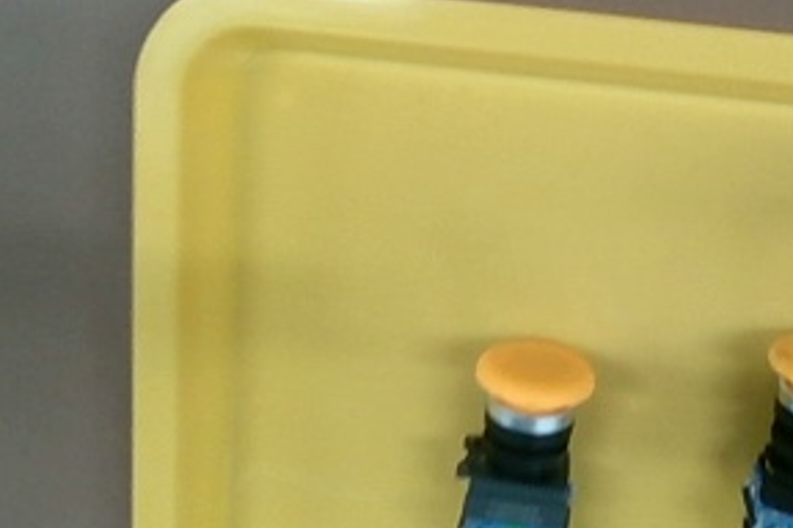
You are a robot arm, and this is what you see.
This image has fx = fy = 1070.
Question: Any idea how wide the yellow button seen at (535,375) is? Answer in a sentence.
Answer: I'd estimate 4 centimetres.

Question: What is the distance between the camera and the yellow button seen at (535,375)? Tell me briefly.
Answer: 34 centimetres from the camera.

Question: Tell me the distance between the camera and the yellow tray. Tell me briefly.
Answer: About 35 centimetres from the camera.

